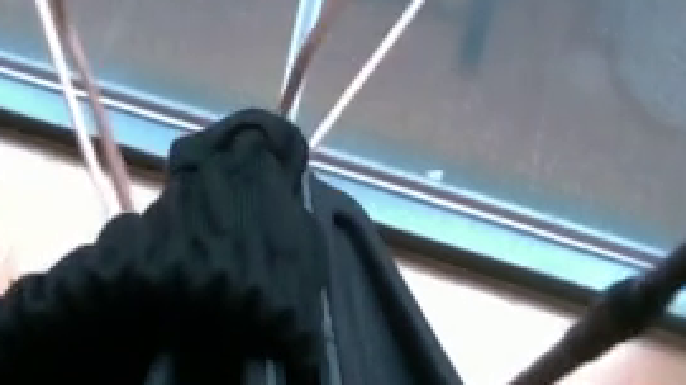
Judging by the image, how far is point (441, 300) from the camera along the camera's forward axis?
4.598ft

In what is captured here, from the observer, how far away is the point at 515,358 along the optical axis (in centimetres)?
137.3

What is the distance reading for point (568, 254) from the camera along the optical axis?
1.416m

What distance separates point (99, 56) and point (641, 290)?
1.064 m

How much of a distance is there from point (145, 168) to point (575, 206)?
0.708 metres

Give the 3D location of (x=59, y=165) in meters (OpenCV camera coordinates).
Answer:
(-0.491, -0.047, 1.387)

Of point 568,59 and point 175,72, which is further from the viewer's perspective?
point 175,72

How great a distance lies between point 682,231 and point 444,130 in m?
0.412

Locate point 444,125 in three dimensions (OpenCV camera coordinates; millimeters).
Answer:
(148, -99, 1290)

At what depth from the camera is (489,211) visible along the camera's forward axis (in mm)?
1425

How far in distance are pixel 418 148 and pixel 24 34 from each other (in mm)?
677

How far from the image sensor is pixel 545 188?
1.360 m

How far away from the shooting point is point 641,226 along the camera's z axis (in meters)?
1.389

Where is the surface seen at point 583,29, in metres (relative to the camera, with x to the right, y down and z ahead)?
(0.287, -0.196, 1.071)

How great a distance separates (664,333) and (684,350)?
0.042 meters

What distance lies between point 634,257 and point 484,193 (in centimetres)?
26.5

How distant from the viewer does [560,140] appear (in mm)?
1257

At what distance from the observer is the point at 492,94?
1210 millimetres

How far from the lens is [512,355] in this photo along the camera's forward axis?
137.5 cm
